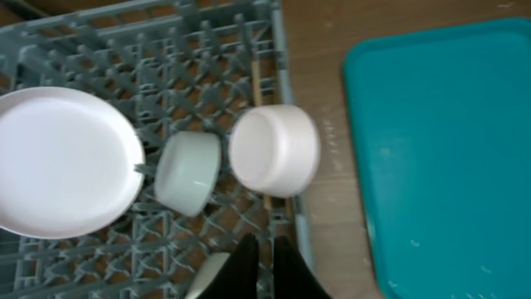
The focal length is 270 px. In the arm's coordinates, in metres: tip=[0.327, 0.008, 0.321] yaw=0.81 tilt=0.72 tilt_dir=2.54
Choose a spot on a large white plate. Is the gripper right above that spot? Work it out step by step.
Large white plate: pixel (72, 152)
Spot straight below the gripper: (294, 226)
Gap right in the image ~ -0.283 m
Gap up in the image ~ 0.088 m
Image right, in the arm's axes = (cos(yaw), sin(yaw)) = (cos(0.81), sin(0.81)) = (0.689, 0.724)
Image up, in the arm's axes = (-sin(yaw), cos(yaw)) = (-0.724, 0.689)
Move = gap right * image right + gap up * image up = -0.283 * (0.689, 0.724) + 0.088 * (-0.724, 0.689) = (-0.259, -0.144) m
Goal = tip + move = (0.327, 0.008) + (-0.259, -0.144) = (0.068, -0.136) m
Distance to move = sqrt((-0.259)**2 + (-0.144)**2) = 0.296 m
Lined up (within 0.02 m)? 0.296 >= 0.02, so no
